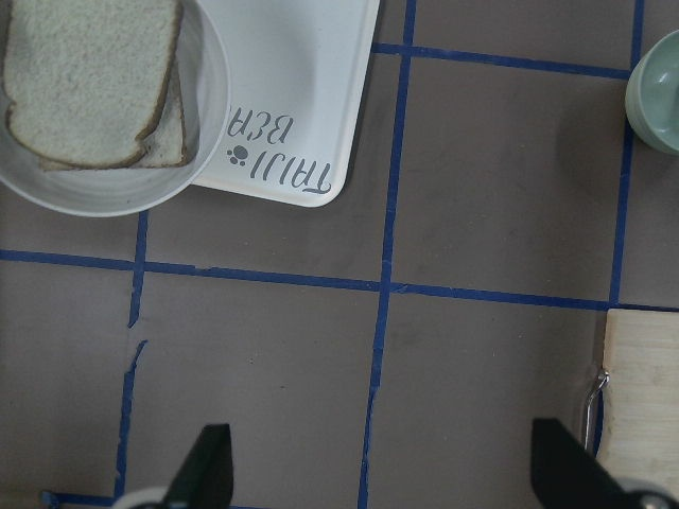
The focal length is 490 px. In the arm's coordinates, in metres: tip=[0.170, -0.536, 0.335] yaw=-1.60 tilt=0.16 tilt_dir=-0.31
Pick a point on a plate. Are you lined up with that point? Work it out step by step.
Plate: at (92, 193)
Going straight down, the gripper lands at: (341, 327)
Error right in the picture ~ -0.201 m
Error up in the picture ~ 0.123 m
Picture right, in the arm's axes = (cos(yaw), sin(yaw)) = (cos(-1.60), sin(-1.60)) = (-0.029, -1.000)
Picture up, in the arm's axes = (-sin(yaw), cos(yaw)) = (1.000, -0.029)
Move = error right * picture right + error up * picture up = -0.201 * (-0.029, -1.000) + 0.123 * (1.000, -0.029) = (0.129, 0.197) m
Target = tip + move = (0.170, -0.536) + (0.129, 0.197) = (0.299, -0.339) m
Length of the move = sqrt(0.129**2 + 0.197**2) = 0.235 m
Lined up (within 0.02 m)? 0.235 >= 0.02, so no
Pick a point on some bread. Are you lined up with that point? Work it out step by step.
Bread: at (88, 64)
Going straight down, the gripper lands at: (341, 327)
Error right in the picture ~ -0.186 m
Error up in the picture ~ 0.213 m
Picture right, in the arm's axes = (cos(yaw), sin(yaw)) = (cos(-1.60), sin(-1.60)) = (-0.029, -1.000)
Picture up, in the arm's axes = (-sin(yaw), cos(yaw)) = (1.000, -0.029)
Move = error right * picture right + error up * picture up = -0.186 * (-0.029, -1.000) + 0.213 * (1.000, -0.029) = (0.218, 0.180) m
Target = tip + move = (0.170, -0.536) + (0.218, 0.180) = (0.388, -0.356) m
Length of the move = sqrt(0.218**2 + 0.180**2) = 0.283 m
Lined up (within 0.02 m)? 0.283 >= 0.02, so no
